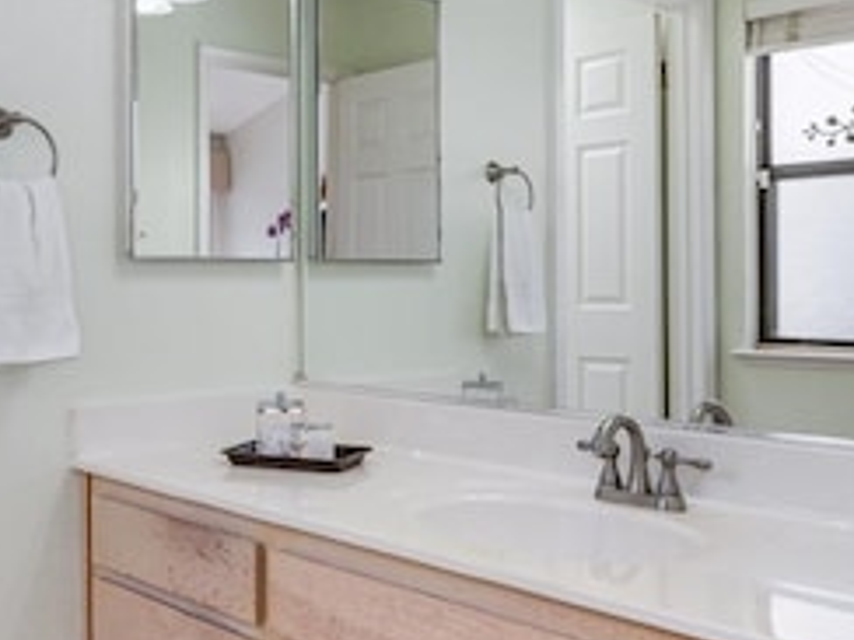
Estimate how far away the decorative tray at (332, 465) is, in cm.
191.6
